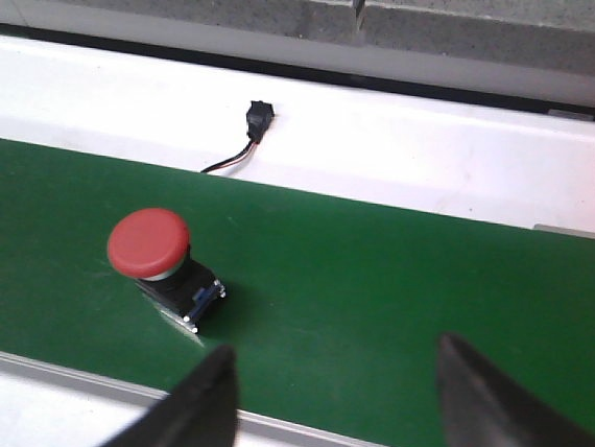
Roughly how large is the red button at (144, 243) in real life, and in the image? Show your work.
Actual size ~ 3.6 cm
Endpoints: (108, 243), (188, 243)
Size in pixels = 188 - 108 = 80 px
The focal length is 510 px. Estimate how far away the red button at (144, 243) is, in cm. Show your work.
Distance = focal length * actual size / size in pixels = 510 * 3.6 / 80 = 22.9 cm
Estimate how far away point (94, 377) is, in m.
0.288
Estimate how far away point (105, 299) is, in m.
0.310
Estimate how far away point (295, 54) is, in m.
0.482
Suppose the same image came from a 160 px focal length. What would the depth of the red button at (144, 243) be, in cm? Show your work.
Distance = focal length * actual size / size in pixels = 160 * 3.6 / 80 = 7.2 cm
